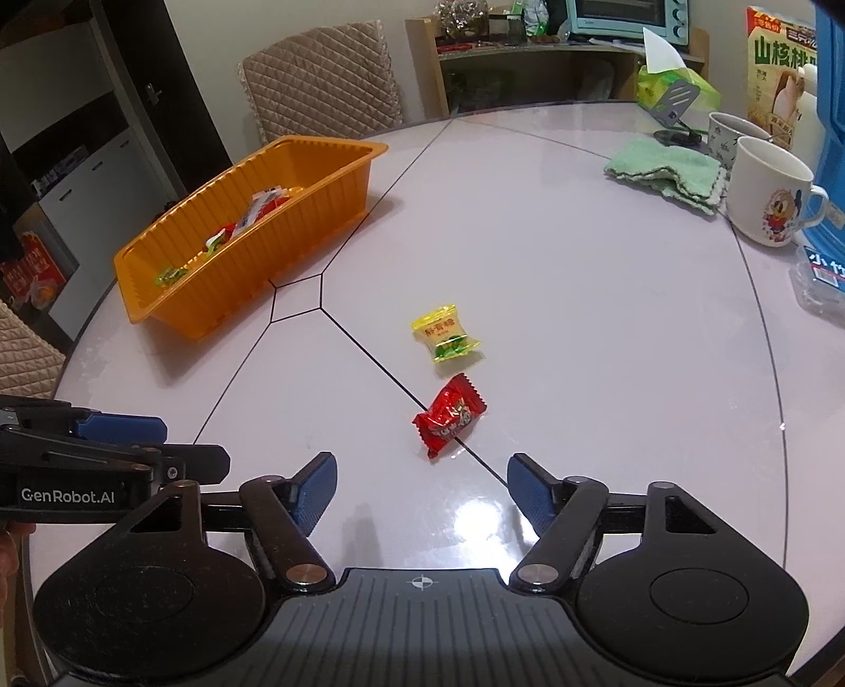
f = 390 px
### The green cloth located at <666, 172> — depth? Measure in millimeters. A rough figure will do.
approximately 297 mm

### How far back from the lens is the round white table located at <581, 317>? Measure in millimeters. A rough figure will do.
approximately 246 mm

### Which is nearer in depth, the tissue pack located at <649, 90> or the yellow packet located at <445, 332>?
the yellow packet

### I'd like the distance from the camera to the quilted chair located at <322, 95>. Measure in millimeters. A rough figure will do.
approximately 918 mm

### Compute the depth of the orange tray located at <338, 196> in camera coordinates. Measure in millimeters. A rough figure will do.
approximately 333 mm

### What gripper opening do I need for the red packet located at <450, 415>? Measure in millimeters. A rough figure will do.
approximately 23 mm

### Determine the length of the red packet located at <450, 415>. Measure in millimeters. A rough figure will do.
approximately 39 mm

### The tissue pack located at <649, 90> is how far from the orange tray located at <338, 196>? Measure in millimeters. A rough figure will do.
approximately 530 mm

